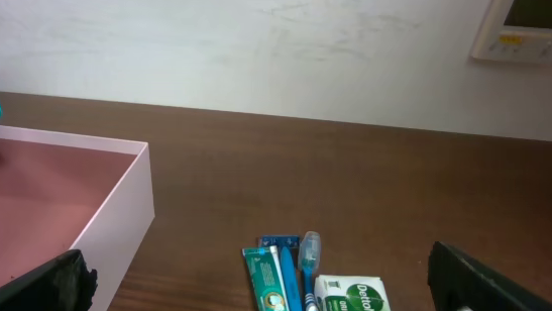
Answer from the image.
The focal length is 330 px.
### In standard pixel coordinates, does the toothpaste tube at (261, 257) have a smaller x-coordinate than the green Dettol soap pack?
yes

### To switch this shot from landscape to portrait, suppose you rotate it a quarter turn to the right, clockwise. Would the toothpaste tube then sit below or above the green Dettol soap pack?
above

